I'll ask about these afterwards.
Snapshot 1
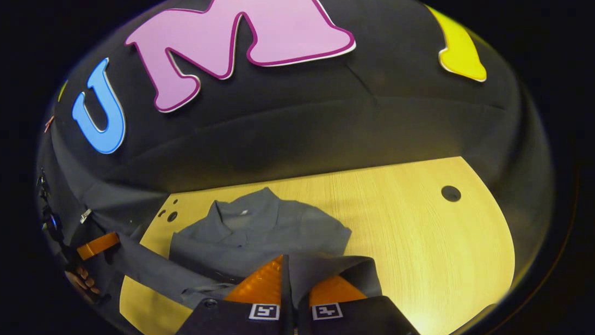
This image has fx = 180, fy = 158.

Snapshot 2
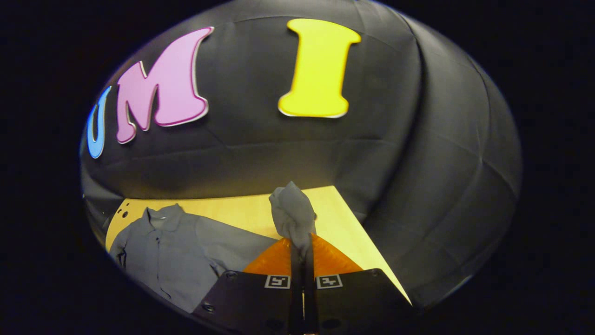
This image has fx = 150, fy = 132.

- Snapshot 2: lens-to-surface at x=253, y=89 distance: 0.284 meters
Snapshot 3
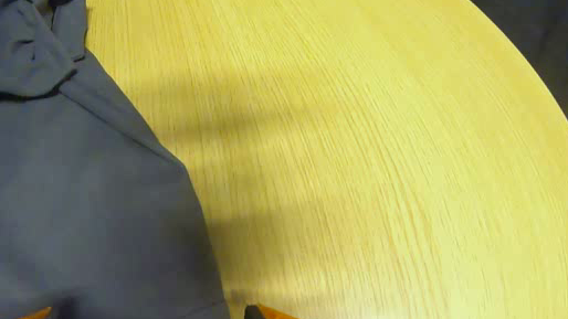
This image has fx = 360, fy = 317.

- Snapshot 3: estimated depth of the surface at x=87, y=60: 0.235 meters
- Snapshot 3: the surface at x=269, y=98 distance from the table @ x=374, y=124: 0.072 meters
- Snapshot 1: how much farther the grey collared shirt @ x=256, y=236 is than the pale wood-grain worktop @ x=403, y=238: 0.094 meters
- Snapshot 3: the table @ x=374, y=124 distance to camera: 0.226 meters
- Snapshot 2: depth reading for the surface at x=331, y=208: 0.454 meters
